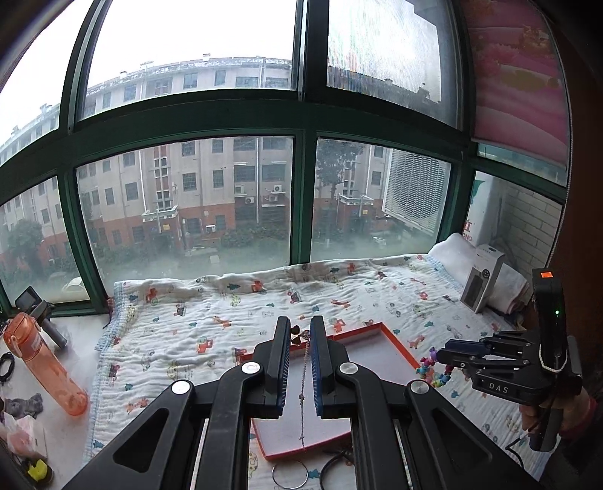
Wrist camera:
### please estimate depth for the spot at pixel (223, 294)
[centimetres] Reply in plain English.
The depth is 55.3 cm.

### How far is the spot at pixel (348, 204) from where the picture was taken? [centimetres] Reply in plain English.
I'd estimate 63.6 cm.

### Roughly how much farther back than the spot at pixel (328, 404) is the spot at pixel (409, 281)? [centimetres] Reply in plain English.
Approximately 58.3 cm.

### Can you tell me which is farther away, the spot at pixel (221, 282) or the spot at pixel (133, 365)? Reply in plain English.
Looks like the spot at pixel (221, 282).

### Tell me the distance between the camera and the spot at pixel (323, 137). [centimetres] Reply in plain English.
Its depth is about 50.5 cm.

